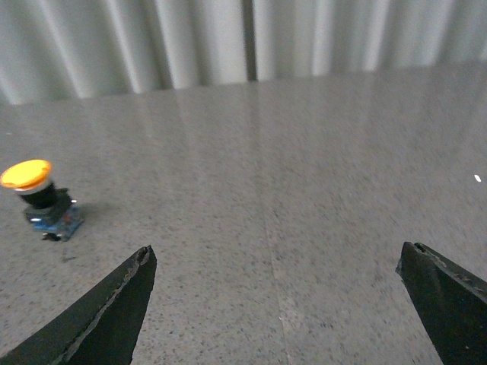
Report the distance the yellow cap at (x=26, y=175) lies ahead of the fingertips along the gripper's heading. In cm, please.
around 15.5 cm
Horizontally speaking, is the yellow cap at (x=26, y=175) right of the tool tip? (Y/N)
N
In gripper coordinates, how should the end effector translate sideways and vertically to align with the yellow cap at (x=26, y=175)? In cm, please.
left by 19.9 cm, then down by 5.3 cm
